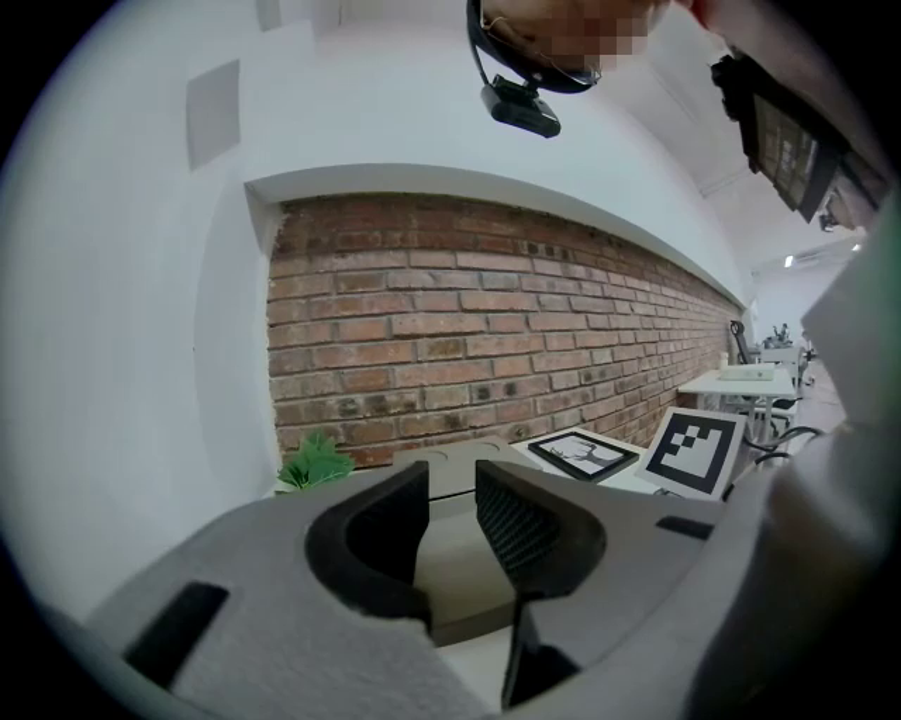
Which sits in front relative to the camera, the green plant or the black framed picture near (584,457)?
The green plant.
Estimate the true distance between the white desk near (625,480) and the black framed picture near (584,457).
Approx. 4.0 in.
